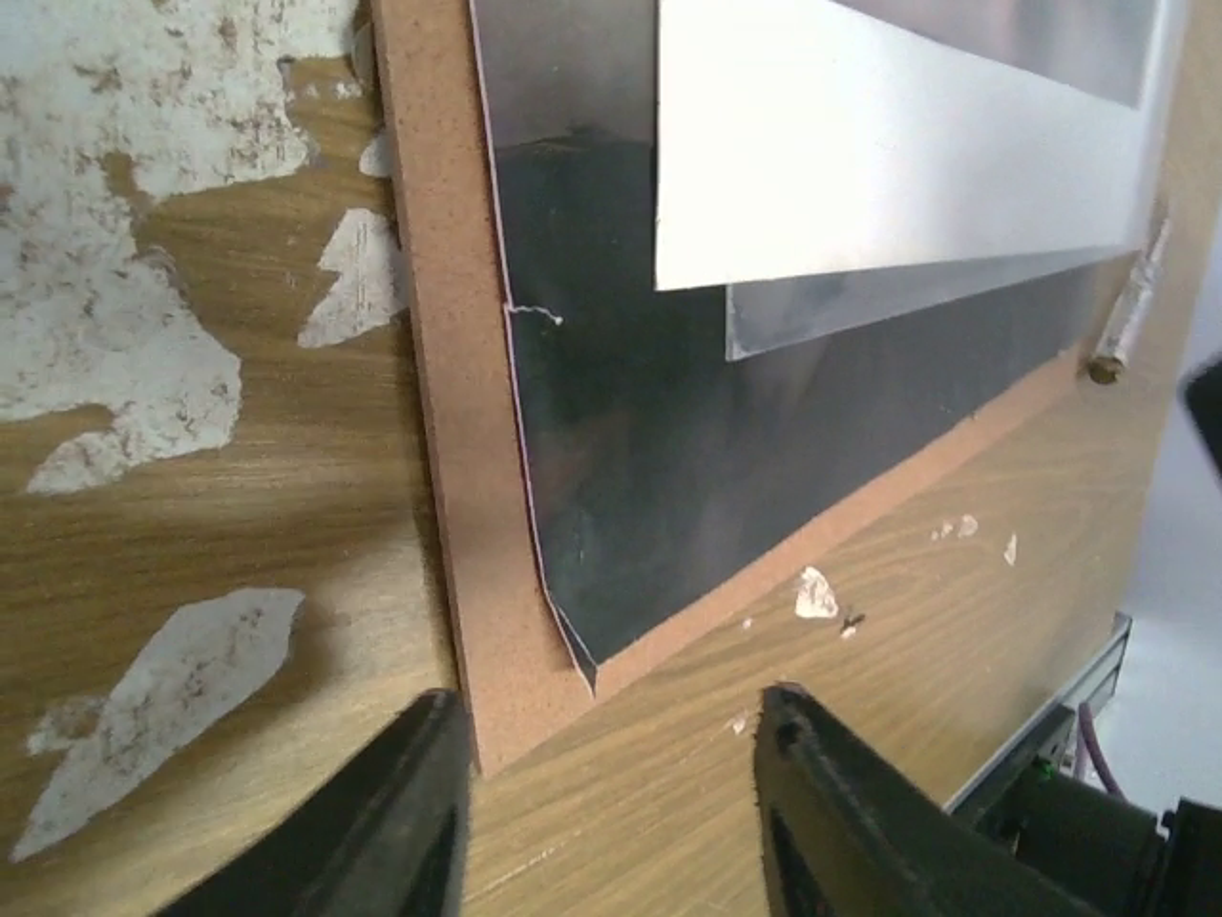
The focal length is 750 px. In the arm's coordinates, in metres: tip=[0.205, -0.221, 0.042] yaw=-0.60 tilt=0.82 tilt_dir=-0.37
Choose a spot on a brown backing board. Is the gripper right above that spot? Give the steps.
Brown backing board: pixel (524, 686)
Going straight down, the gripper lands at: (474, 655)
Gap right in the picture ~ 0.010 m
Gap up in the picture ~ -0.010 m
Picture right, in the arm's axes = (cos(yaw), sin(yaw)) = (cos(-0.60), sin(-0.60)) = (0.825, -0.565)
Picture up, in the arm's axes = (-sin(yaw), cos(yaw)) = (0.565, 0.825)
Move = gap right * picture right + gap up * picture up = 0.010 * (0.825, -0.565) + (-0.010) * (0.565, 0.825) = (0.003, -0.014) m
Goal = tip + move = (0.205, -0.221) + (0.003, -0.014) = (0.208, -0.235) m
Length of the move = sqrt(0.003**2 + (-0.014)**2) = 0.014 m
Lined up (within 0.02 m)? 0.014 < 0.02, so yes
